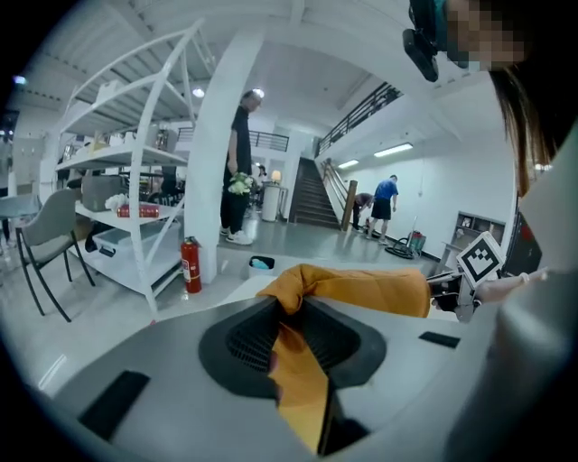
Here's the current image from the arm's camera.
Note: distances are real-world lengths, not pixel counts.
The distance separating the point at (234, 184) and the point at (295, 224) is roughly 1.97 m.
Given the point at (234, 184) and the point at (368, 155), the farther one from the lens is the point at (368, 155).
The distance from the camera to the point at (175, 230) is 0.96 m.
